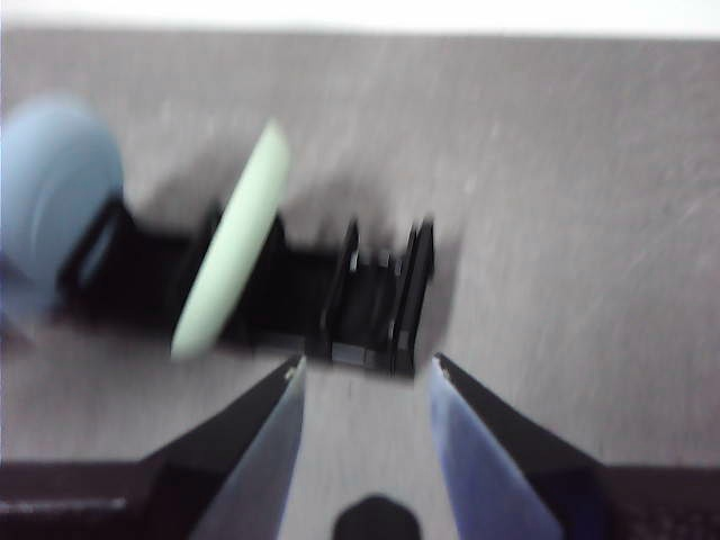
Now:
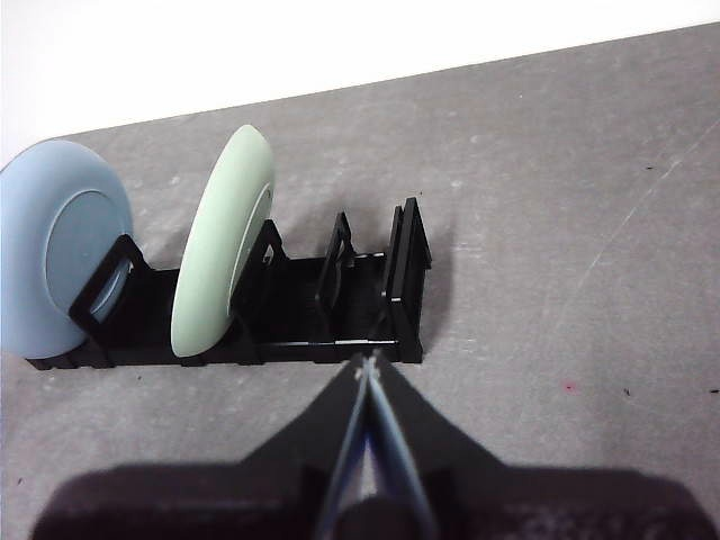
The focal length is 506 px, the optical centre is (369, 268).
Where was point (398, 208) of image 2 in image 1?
[414, 230]
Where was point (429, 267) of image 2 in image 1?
[431, 279]
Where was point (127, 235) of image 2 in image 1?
[116, 197]
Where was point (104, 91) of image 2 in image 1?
out of view
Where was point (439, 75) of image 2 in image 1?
[466, 41]
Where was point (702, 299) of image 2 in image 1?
[693, 366]
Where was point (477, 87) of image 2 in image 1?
[505, 65]
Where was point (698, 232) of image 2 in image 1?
[702, 291]
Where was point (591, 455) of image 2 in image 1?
hidden
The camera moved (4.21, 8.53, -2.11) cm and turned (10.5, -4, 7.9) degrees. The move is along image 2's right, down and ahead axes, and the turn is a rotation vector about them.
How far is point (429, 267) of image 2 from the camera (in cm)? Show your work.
Same point in image 1: (431, 279)
Lens distortion: small
Without the rotation = (431, 279) rotated by (-10.5, 4, -7.9) degrees = (476, 362)
Disparity in y = 362 - 267 = 95 px
Pixels from centre = 362 - 268 = 94 px
Depth = (focal length * move down - pixels from centre * move ahead) / disparity = (506 * 8.53 - 94 * (-2.11)) / 95 = (4316.18 - (-198.34)) / 95 = 4514.52 / 95 = 47.5 cm
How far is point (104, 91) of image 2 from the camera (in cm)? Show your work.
Same point in image 1: out of view, so can't triangulate
Depth by eye ~ 88.1 cm
